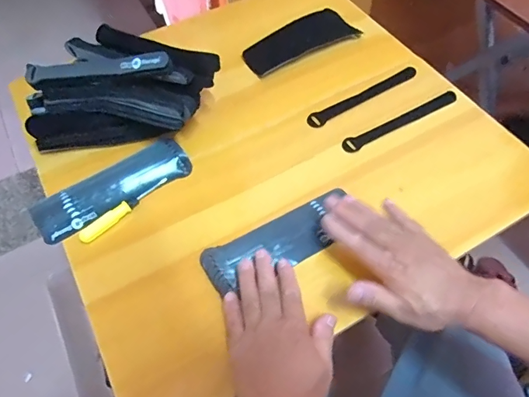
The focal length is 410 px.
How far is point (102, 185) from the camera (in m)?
0.532
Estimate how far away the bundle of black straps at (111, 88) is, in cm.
55.5
